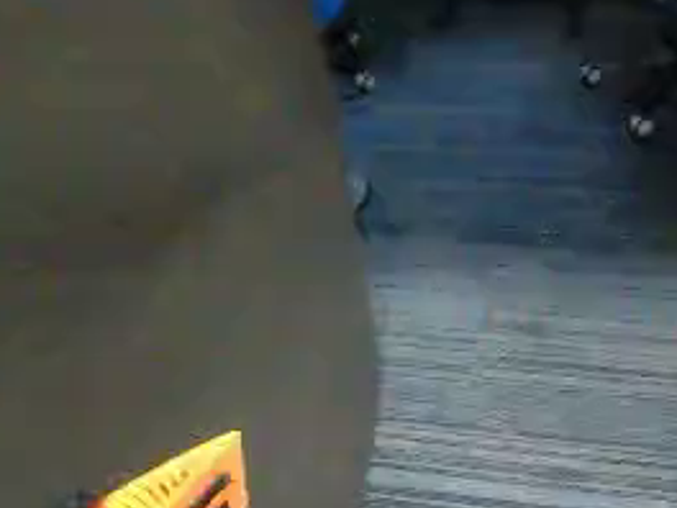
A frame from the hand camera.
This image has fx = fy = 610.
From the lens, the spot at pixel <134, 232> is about 40 centimetres away.
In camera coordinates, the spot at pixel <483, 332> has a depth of 124 centimetres.
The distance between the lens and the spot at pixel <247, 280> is 56 centimetres.
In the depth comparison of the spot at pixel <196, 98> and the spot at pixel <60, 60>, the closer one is the spot at pixel <60, 60>.
